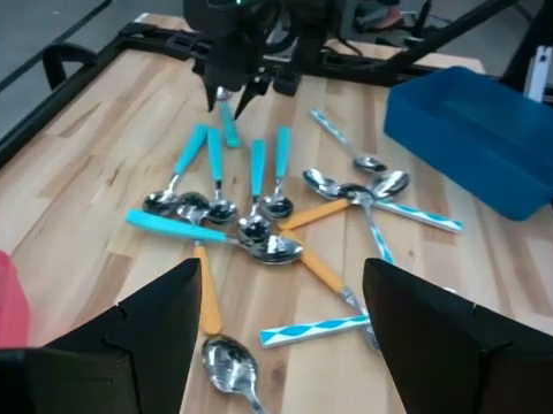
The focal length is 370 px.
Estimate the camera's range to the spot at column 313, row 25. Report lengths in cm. 66 cm
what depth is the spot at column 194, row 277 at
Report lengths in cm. 9 cm
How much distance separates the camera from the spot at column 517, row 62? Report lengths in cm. 67 cm
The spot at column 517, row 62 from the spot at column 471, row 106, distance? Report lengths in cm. 12 cm
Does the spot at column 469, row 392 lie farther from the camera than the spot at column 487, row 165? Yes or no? no
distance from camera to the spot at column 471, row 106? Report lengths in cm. 65 cm
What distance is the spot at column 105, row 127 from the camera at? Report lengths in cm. 54 cm
